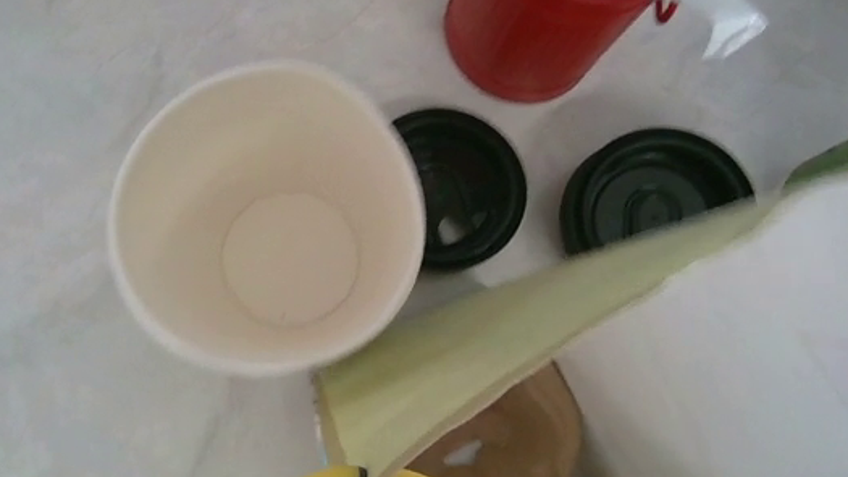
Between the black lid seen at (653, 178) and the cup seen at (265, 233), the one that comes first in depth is the cup.
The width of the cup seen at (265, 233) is 9 cm.
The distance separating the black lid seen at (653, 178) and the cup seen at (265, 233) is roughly 21 cm.
